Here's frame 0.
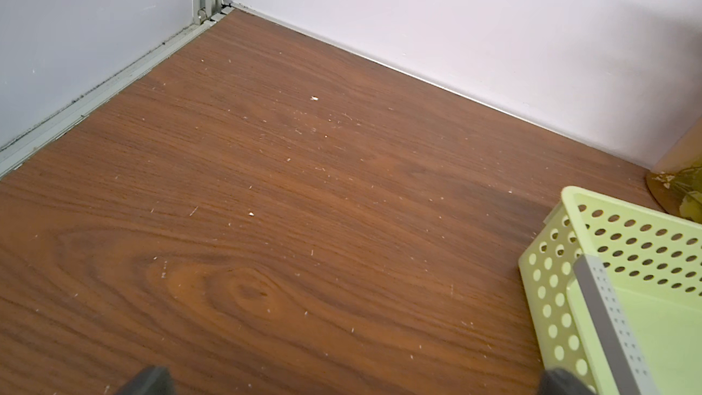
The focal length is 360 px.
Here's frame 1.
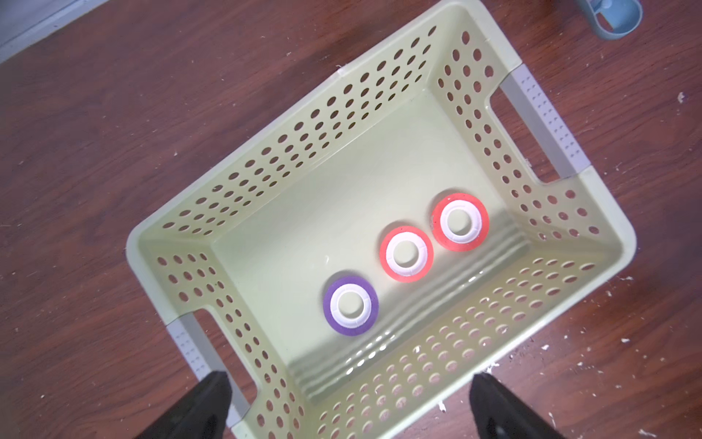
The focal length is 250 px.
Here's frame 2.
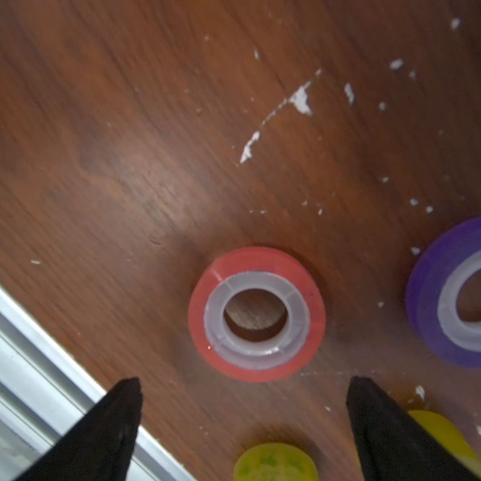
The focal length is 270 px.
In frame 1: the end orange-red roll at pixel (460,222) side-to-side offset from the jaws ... 11.0cm to the right
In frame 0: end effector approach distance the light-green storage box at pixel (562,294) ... 12.5cm
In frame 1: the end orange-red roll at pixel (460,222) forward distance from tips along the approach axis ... 16.7cm
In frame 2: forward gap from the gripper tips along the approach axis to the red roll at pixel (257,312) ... 2.4cm
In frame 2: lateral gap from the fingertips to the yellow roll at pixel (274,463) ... 1.9cm to the right
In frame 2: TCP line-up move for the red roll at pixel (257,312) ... 1.0cm to the right and 1.5cm up
